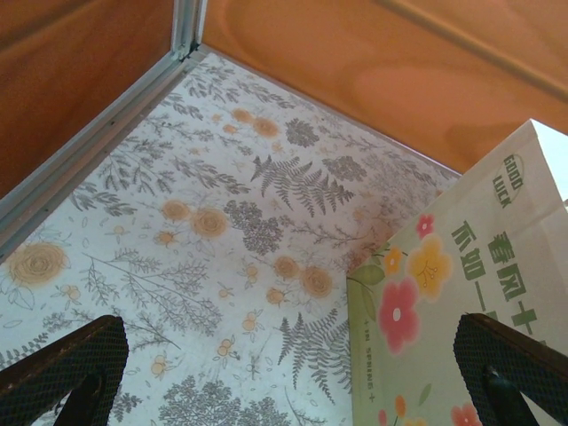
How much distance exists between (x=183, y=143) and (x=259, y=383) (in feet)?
1.020

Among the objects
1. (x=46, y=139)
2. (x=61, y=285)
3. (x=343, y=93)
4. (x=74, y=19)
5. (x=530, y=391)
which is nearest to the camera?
(x=530, y=391)

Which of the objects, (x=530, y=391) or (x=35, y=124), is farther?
(x=35, y=124)

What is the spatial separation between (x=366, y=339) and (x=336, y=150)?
0.306m

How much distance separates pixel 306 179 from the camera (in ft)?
1.645

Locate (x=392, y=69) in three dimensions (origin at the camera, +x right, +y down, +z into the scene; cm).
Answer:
(17.8, -23.4, 56.7)

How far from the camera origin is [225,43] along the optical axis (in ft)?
2.029

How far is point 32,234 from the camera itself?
34.1cm

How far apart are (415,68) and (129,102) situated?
17.67 inches

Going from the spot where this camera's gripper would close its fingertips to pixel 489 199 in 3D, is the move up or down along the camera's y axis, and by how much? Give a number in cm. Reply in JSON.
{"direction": "up", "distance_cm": 4.2}

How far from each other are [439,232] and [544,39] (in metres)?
0.404

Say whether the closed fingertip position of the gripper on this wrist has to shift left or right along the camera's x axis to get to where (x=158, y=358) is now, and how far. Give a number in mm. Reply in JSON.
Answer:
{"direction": "left", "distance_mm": 118}

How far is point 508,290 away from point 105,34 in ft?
1.632

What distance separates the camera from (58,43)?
358 mm

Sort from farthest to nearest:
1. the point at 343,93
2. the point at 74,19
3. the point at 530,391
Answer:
1. the point at 343,93
2. the point at 74,19
3. the point at 530,391

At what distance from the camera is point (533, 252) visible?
0.638ft

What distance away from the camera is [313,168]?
51.9cm

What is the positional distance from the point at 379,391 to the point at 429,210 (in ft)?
0.561

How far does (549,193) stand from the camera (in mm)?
191

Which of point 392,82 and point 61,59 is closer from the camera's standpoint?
point 61,59

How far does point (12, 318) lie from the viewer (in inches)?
11.77

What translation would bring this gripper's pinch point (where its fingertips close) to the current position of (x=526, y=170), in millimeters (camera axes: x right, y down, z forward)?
(145, -58, 112)

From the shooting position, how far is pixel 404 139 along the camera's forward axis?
0.653 meters

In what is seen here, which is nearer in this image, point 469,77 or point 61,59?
point 61,59

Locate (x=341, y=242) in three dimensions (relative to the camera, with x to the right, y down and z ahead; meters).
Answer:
(0.075, 0.041, 0.460)

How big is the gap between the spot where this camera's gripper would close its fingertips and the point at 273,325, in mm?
289

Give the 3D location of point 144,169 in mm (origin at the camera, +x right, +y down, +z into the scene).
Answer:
(-172, -51, 423)
